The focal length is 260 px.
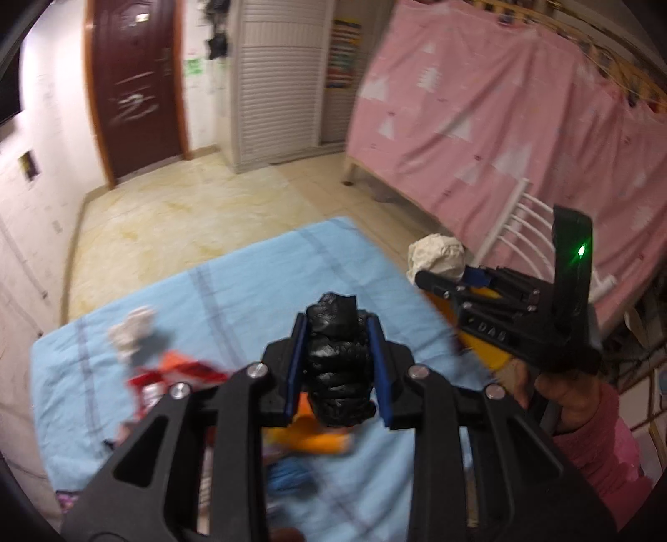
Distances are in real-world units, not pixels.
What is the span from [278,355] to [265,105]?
79.60 inches

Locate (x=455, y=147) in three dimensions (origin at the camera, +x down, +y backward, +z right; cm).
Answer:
(-61.9, -117.3, 62.7)

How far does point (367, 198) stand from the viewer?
185.4cm

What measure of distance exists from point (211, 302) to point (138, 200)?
6.562 ft

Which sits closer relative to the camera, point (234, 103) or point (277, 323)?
point (277, 323)

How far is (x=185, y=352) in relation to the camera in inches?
9.04

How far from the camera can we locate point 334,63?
1.68m

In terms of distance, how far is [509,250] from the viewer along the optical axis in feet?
3.49

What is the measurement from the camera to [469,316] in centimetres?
15.7

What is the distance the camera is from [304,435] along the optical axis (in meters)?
0.18

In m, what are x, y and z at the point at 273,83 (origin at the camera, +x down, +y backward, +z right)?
(-1.323, -1.516, -0.474)

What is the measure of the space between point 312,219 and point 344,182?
20.78 inches

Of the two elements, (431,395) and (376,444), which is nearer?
(431,395)

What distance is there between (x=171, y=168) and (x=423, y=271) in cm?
249.3

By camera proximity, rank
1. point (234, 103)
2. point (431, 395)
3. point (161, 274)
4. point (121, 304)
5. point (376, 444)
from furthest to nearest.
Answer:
point (234, 103) → point (161, 274) → point (121, 304) → point (376, 444) → point (431, 395)

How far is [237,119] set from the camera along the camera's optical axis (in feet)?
5.13

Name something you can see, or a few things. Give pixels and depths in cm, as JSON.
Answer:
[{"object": "pale blue sheet", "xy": [234, 287], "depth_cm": 29.7}, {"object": "blurred white wad", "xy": [132, 331], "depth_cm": 20.4}, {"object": "cream paper ball", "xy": [437, 255], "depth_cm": 21.5}, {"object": "black wad", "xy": [339, 367], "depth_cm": 10.3}, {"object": "pink cloth", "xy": [500, 124], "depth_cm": 94.5}]

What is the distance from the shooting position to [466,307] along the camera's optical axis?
0.522ft
